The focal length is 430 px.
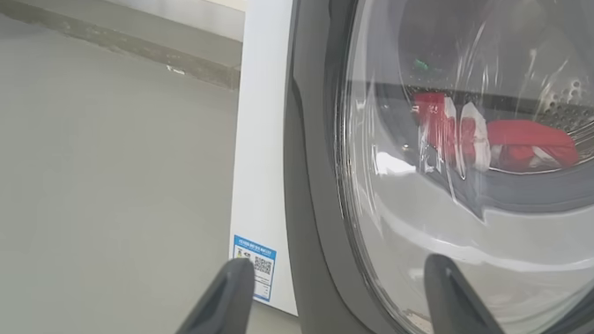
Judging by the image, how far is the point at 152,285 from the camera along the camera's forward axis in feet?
2.05

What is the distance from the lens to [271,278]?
1.912 feet

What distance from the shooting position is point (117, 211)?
73.6cm

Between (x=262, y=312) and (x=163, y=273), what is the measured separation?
0.16 meters

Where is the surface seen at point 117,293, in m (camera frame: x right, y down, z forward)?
(-0.249, 0.176, 0.603)

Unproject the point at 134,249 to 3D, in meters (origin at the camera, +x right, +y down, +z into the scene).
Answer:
(-0.250, 0.129, 0.676)

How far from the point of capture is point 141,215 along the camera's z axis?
742 mm

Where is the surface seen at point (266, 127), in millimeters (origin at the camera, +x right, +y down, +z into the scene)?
(-33, -42, 493)

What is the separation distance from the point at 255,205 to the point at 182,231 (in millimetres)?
241

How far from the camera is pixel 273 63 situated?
458 millimetres

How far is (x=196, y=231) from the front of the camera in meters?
0.74

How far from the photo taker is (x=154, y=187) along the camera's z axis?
80.5 centimetres

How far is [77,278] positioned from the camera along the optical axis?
0.61m

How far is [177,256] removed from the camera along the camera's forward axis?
2.239 feet
